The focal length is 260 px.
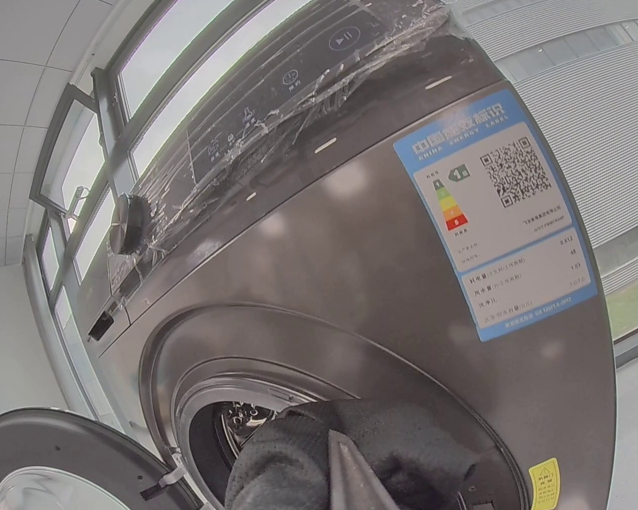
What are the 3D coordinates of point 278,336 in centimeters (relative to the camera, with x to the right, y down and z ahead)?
(-2.8, 5.7, 17.6)

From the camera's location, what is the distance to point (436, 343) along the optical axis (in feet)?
0.42

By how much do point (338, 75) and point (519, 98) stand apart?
0.09m

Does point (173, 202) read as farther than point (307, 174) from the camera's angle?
Yes

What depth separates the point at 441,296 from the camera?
0.410ft

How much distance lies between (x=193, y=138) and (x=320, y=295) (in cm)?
15.1

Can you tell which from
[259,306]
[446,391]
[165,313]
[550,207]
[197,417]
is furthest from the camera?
[197,417]

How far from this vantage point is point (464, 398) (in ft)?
0.40

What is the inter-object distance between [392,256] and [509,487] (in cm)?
17.8

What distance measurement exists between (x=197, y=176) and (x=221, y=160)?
0.03 metres

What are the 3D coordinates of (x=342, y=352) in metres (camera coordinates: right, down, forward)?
(0.015, 0.061, 0.156)

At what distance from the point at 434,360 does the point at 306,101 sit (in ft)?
0.51

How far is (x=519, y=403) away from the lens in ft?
0.35

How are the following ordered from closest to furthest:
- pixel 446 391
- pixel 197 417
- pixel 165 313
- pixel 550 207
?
pixel 550 207
pixel 446 391
pixel 165 313
pixel 197 417

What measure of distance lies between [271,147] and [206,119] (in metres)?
0.07

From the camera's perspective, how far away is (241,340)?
0.19m

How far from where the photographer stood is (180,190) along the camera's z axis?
7.32 inches

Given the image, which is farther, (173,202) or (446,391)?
(173,202)

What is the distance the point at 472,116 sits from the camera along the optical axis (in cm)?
11.1

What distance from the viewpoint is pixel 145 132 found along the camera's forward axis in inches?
54.54

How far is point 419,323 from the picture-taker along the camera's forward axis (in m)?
0.13

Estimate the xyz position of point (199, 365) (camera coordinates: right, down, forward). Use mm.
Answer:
(-116, 104, 224)
